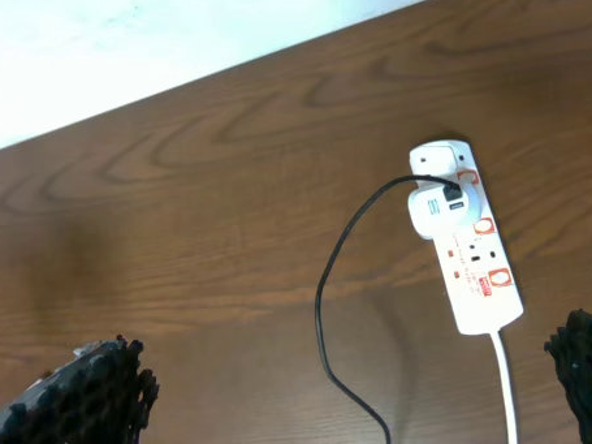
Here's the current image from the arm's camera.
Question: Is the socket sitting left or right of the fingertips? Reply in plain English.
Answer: Pretty sure it's right.

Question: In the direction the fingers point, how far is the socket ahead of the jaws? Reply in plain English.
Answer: About 0.302 meters, forward only.

